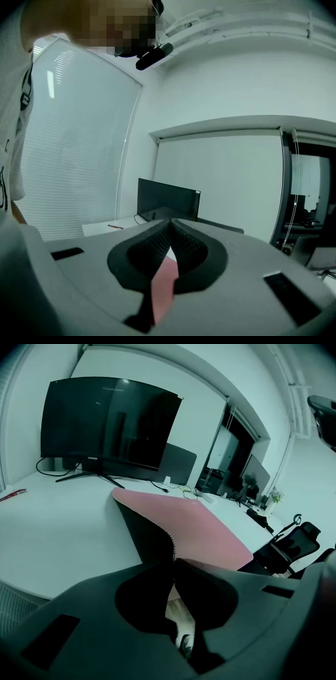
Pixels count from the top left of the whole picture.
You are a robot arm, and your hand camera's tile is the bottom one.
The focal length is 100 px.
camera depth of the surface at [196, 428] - 27 inches
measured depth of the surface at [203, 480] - 44 inches
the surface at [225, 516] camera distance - 20 inches
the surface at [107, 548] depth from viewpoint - 7 inches
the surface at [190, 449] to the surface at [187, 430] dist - 7 inches
